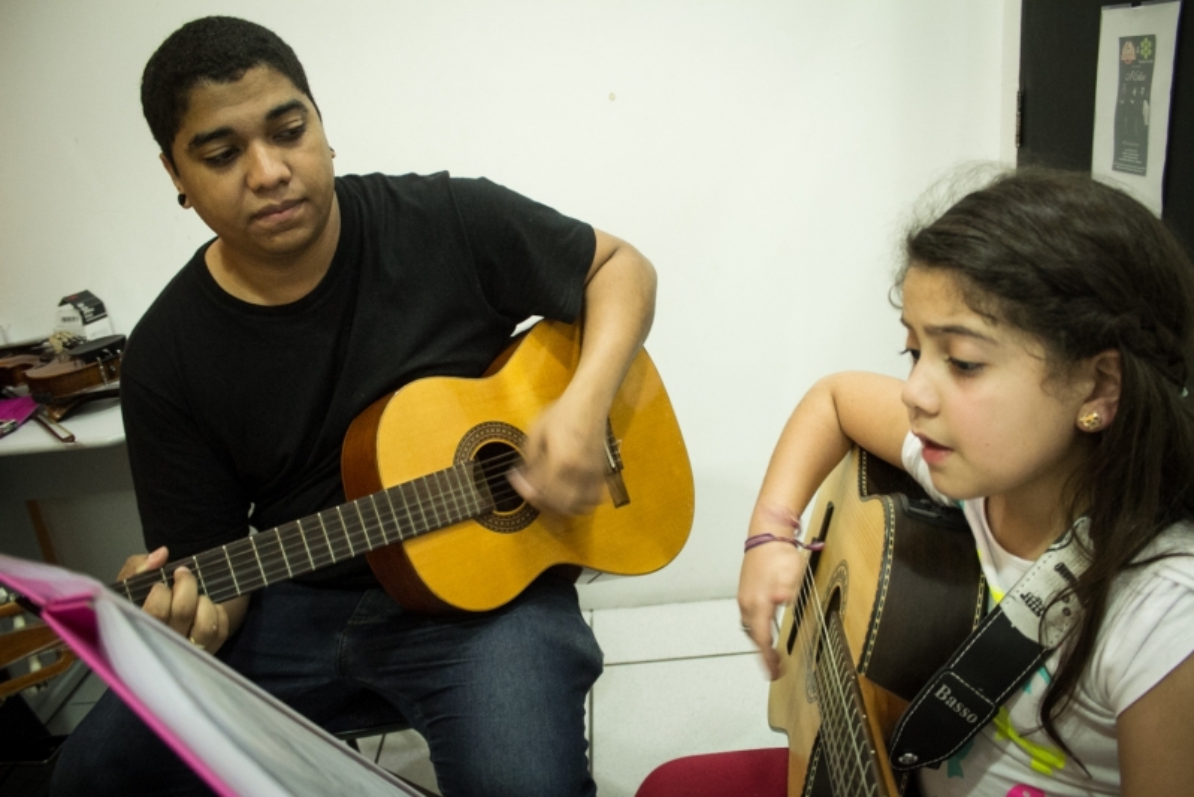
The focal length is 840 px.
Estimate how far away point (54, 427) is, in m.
1.875
